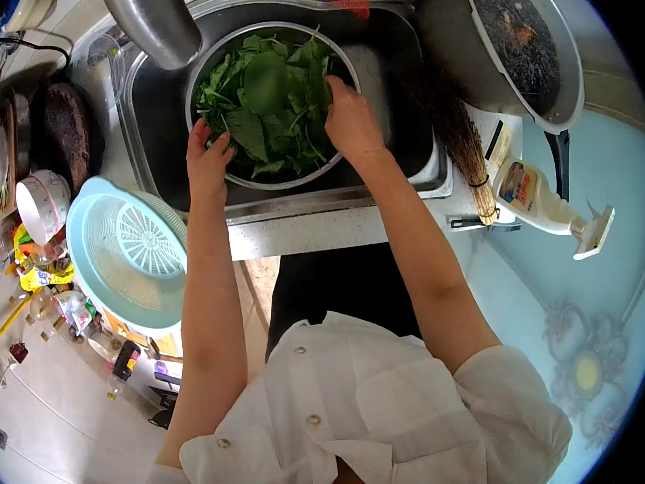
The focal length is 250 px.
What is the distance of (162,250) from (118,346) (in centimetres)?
60.6

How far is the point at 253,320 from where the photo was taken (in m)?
1.298

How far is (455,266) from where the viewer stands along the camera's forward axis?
0.891ft

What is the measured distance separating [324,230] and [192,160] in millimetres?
247

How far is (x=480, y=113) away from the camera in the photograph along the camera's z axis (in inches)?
13.00

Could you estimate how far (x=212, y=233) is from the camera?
11.26 inches

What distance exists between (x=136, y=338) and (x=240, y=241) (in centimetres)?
60.4

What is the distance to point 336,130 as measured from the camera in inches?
11.31

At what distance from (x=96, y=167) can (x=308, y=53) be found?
474 millimetres

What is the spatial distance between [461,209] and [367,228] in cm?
18.9

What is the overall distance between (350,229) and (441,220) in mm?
179

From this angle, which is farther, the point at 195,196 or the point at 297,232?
the point at 297,232

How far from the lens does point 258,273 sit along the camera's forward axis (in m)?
1.384

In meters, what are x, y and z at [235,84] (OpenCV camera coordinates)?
(-0.141, -0.270, 0.341)

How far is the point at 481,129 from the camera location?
0.343 meters

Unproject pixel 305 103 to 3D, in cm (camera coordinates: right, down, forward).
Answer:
(-2.2, -21.9, 34.8)

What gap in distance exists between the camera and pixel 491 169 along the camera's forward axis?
378 millimetres

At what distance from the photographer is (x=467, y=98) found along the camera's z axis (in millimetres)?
266

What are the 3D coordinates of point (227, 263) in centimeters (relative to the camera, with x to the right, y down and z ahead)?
(-12.3, 2.9, 30.5)
